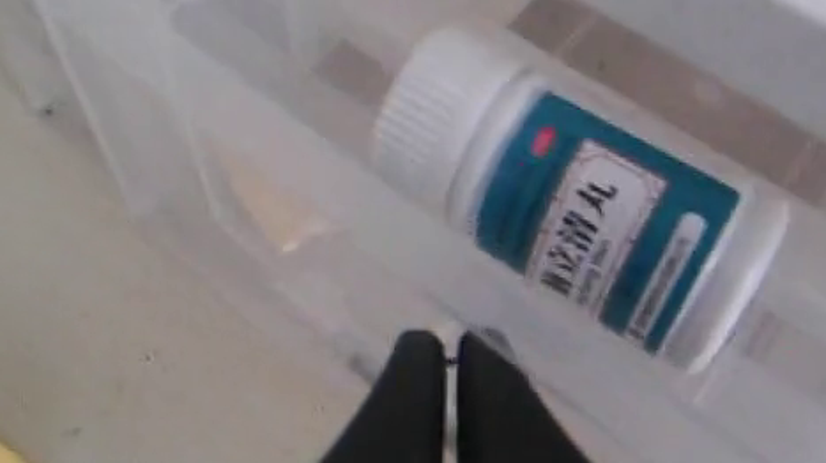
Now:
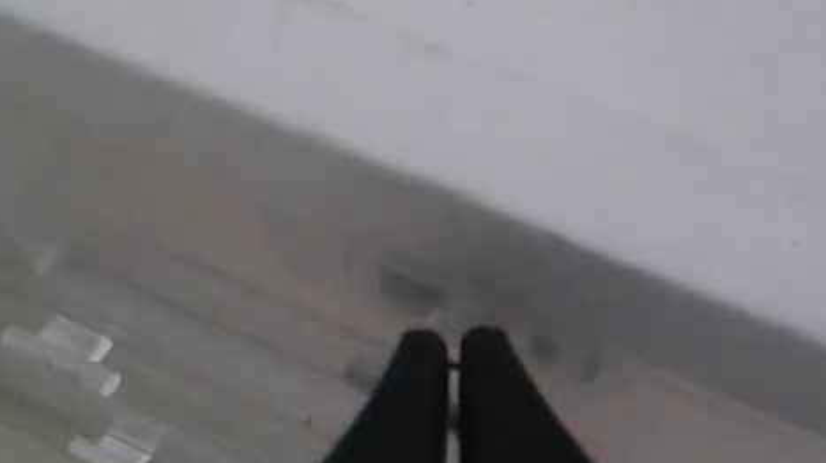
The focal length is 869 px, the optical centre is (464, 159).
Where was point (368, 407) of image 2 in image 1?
on the gripper
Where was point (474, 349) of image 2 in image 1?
on the gripper
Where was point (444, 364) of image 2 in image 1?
on the gripper
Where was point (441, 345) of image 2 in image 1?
on the gripper
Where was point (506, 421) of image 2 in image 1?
on the gripper
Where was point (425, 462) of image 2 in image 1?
on the gripper
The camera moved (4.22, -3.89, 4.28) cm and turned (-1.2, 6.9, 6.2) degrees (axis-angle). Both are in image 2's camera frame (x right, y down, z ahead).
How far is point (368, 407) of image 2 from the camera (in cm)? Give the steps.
Match in image 1: it moves with the camera, so can't triangulate
Depth ≈ 9.3 cm
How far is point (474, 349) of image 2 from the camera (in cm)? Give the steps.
Match in image 1: it moves with the camera, so can't triangulate
Depth ≈ 10.8 cm
